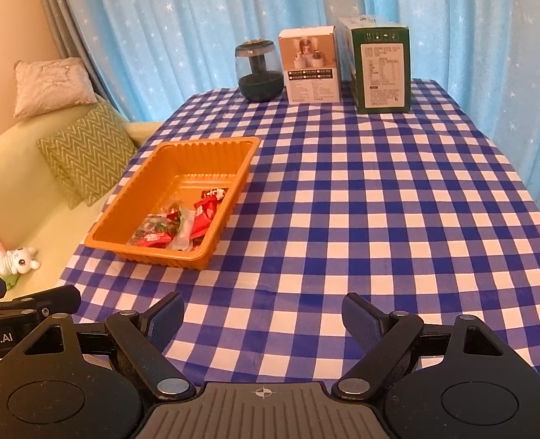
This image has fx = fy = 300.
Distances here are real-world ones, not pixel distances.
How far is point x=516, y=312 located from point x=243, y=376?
About 0.330 m
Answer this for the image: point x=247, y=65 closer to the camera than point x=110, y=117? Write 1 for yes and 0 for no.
1
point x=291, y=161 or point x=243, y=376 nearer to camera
Point x=243, y=376
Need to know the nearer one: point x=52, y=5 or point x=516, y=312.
Point x=516, y=312
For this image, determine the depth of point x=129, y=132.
About 1.381 m
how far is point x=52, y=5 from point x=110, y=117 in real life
About 0.821 m
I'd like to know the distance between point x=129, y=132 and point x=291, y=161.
About 1.146 m
